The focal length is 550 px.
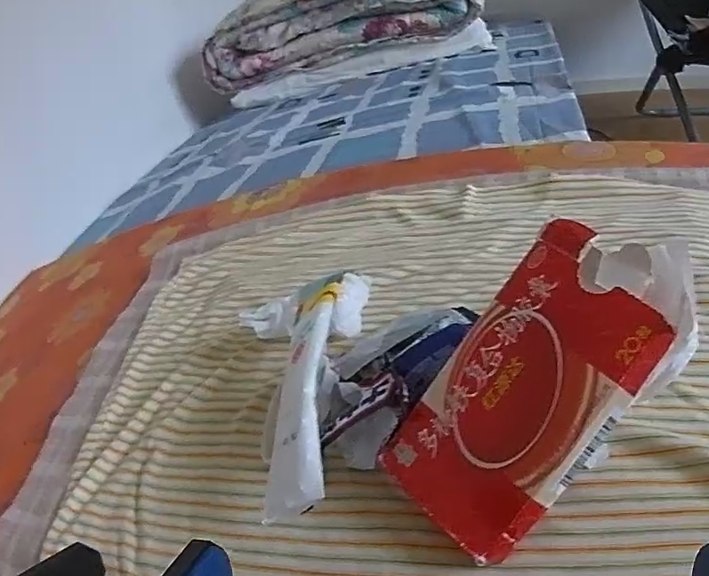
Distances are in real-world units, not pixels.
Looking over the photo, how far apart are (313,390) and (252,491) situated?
0.074m

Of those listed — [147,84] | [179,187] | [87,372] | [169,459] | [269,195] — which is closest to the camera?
[169,459]

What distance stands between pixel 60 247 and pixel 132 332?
2.195 ft

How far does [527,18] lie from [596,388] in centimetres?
168.6

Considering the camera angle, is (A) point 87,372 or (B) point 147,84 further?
(B) point 147,84

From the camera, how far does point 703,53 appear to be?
2.517ft

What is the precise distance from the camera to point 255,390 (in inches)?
14.43

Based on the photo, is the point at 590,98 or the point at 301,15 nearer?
the point at 301,15

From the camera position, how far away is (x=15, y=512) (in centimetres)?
36.1

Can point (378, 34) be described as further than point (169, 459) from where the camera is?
Yes

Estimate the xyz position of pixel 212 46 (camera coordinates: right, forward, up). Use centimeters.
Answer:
(-39.0, 130.5, 63.5)

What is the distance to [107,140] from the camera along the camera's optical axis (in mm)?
1175

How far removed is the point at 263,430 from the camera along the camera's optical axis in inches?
12.70

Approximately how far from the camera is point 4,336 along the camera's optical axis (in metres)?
0.719

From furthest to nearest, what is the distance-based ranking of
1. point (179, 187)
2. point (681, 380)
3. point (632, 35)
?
point (632, 35) > point (179, 187) > point (681, 380)

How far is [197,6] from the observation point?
1504 millimetres

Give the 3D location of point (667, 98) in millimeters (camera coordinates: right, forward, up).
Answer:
(888, 1377, 612)

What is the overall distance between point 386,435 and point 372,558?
62 mm

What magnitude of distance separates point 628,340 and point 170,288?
1.445ft

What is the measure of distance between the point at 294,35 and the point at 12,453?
1.161 metres

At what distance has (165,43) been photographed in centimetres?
137.0

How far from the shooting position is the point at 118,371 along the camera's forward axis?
0.460 m

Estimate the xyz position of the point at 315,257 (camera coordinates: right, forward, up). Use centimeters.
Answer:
(-3.5, 48.4, 2.7)
